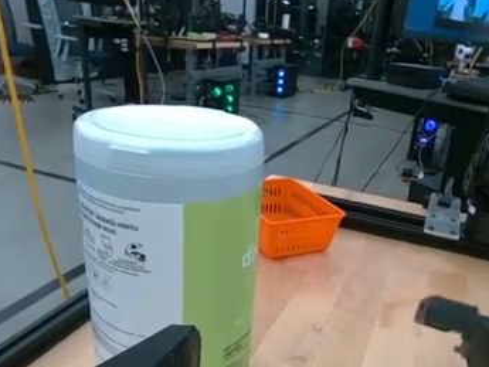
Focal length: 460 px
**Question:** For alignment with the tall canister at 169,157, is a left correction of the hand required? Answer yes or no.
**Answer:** Yes.

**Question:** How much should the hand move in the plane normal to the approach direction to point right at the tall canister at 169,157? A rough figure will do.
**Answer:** Left by 3 in, up by 1 in.

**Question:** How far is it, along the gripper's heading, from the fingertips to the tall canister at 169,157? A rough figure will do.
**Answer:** 5 in.

